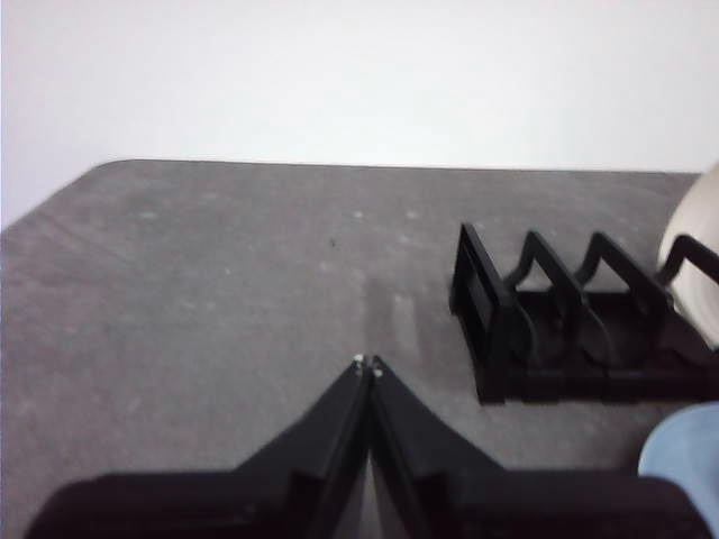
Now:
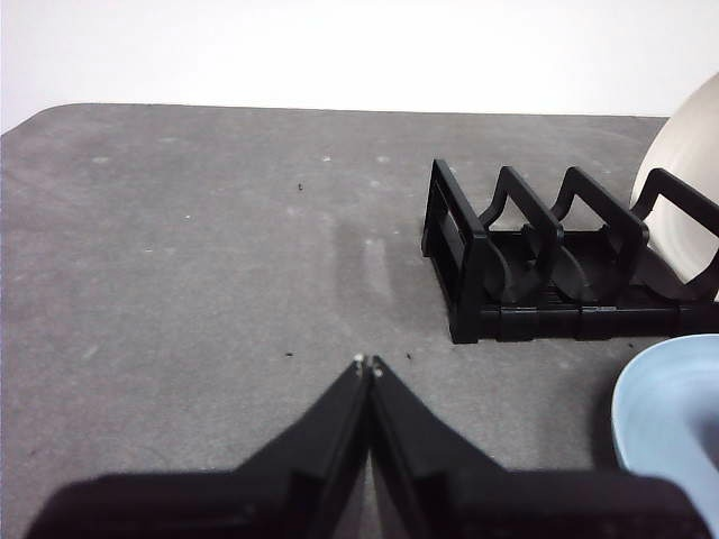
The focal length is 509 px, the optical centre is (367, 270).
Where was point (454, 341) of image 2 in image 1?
[481, 402]
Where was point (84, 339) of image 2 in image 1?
[130, 391]
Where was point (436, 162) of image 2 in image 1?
[463, 224]
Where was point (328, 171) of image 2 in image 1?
[360, 227]
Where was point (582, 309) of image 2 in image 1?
[609, 373]
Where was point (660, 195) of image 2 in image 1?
[686, 259]
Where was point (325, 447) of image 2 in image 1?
on the gripper
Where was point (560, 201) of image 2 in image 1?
[585, 264]
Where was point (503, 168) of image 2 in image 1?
[529, 233]
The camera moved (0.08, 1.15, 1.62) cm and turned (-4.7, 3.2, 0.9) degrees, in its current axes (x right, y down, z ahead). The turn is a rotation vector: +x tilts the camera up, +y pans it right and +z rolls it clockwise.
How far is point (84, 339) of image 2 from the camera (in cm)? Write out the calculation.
In image 1: (130, 391)
Lens distortion: small
With the camera's turn undone = (130, 391) rotated by (4.7, -3.2, -0.9) degrees = (100, 354)
Parallax in x = 100 - 84 = 16 px
Pixels from centre = 100 - 367 = -267 px
Depth = (focal length × move right - pixels from centre × move ahead) / parallax = (509 × 0.08 - (-267) × 1.62) / 16 = (40.72 - (-432.54)) / 16 = 473.26 / 16 = 29.6 cm
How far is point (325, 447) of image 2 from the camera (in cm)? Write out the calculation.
In image 1: it moves with the camera, so can't triangulate
Depth by eye ≈ 8.5 cm
